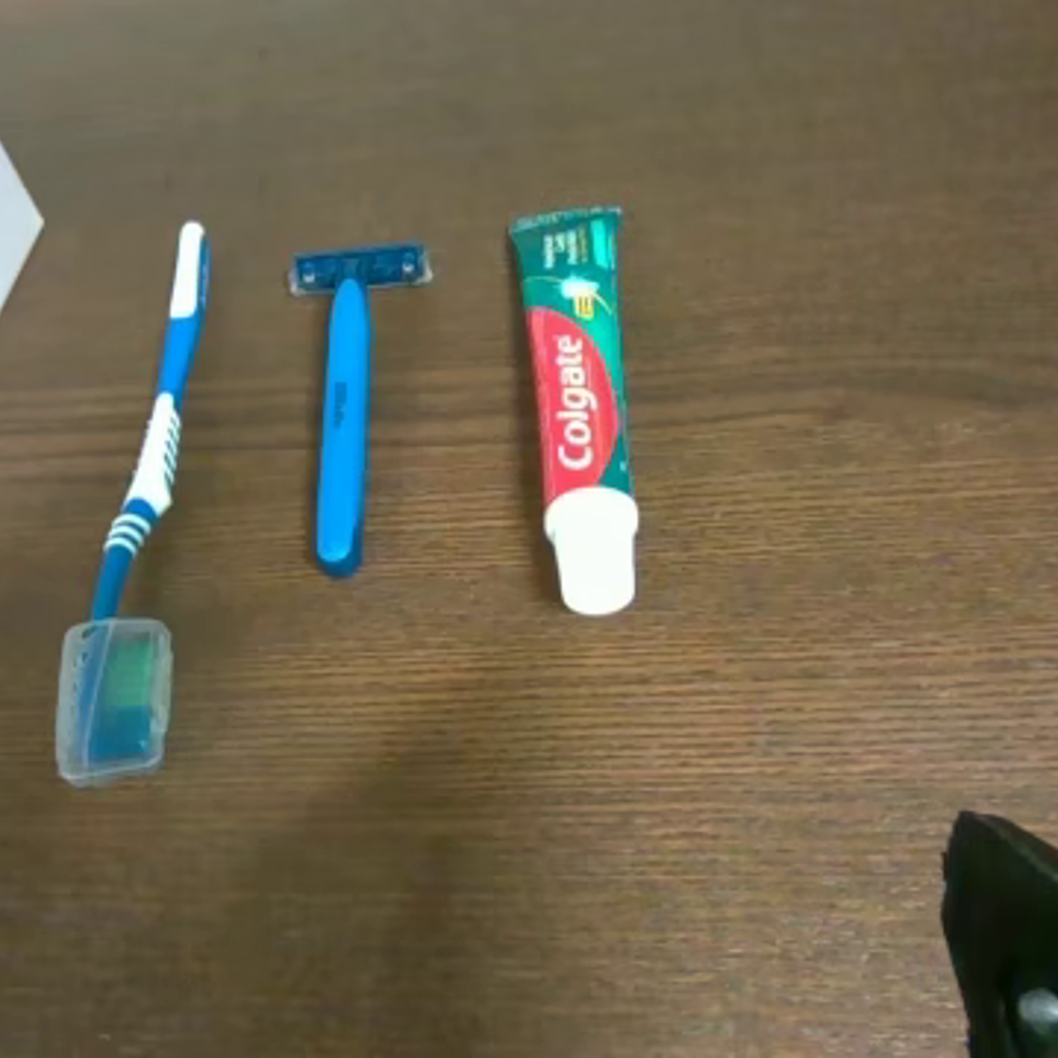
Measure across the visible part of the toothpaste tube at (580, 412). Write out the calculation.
True span ≈ 2.1 cm
Endpoints: (538, 415), (623, 410)
Span in pixels = √((623 − 538)² + (415 − 410)²) = 85 px
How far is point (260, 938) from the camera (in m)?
0.193
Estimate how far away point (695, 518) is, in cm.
23.7
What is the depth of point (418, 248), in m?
0.298
